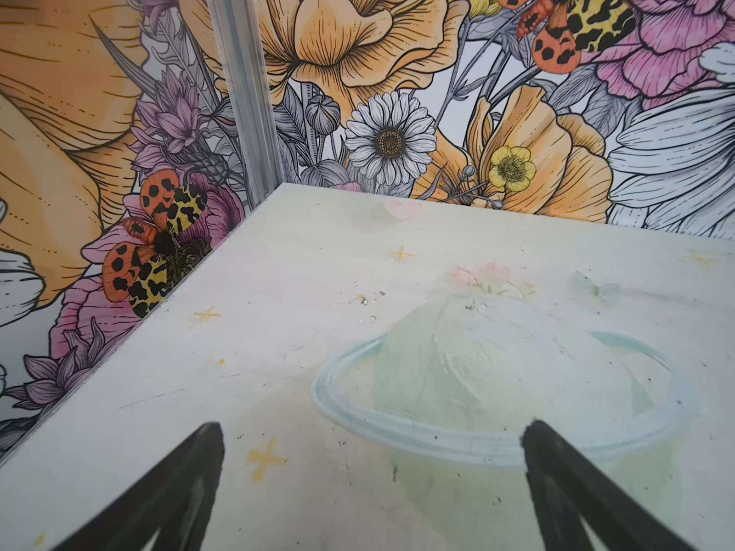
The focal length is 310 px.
the point at (216, 105) depth from viewpoint: 38.4 cm.
the point at (316, 342) or the point at (206, 200) farther away: The point at (206, 200).
sensor-to-point at (186, 523) distance: 8.4 cm.
the point at (59, 96) to the point at (186, 523) dist: 30.1 cm.
